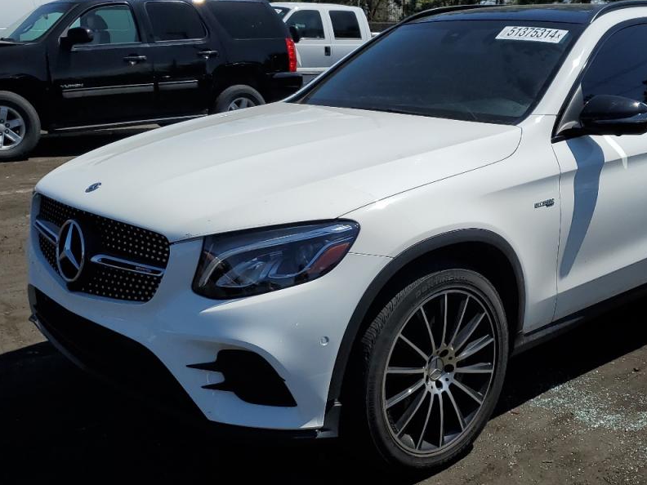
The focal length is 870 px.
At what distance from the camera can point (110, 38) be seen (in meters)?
10.5

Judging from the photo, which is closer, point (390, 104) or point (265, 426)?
point (265, 426)

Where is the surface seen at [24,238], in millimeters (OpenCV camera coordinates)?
(-2212, -35, 6704)

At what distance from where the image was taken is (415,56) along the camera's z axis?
14.1 feet

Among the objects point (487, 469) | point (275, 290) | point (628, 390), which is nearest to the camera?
point (275, 290)

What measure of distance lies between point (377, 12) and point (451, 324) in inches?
1639

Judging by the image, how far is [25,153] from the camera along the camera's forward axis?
403 inches

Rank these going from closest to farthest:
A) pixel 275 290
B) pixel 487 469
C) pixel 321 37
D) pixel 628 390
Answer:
pixel 275 290, pixel 487 469, pixel 628 390, pixel 321 37

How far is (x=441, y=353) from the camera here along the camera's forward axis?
3.15 m

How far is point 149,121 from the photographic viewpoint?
35.8 feet

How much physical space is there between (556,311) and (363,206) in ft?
4.00

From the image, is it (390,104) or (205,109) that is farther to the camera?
(205,109)

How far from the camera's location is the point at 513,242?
10.7 ft

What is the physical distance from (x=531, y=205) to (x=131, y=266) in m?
1.51

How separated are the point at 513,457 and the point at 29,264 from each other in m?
2.08

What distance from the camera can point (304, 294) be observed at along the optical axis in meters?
2.71

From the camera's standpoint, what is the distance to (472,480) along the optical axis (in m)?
3.24

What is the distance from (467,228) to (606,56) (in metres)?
1.37

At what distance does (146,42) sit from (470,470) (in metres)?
8.47

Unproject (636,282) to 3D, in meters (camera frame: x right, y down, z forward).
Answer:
(1.49, 0.19, 4.02)

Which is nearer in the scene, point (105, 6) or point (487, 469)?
point (487, 469)

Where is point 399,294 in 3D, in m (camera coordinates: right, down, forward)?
(0.26, 0.18, 2.93)

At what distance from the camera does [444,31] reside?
14.3 ft
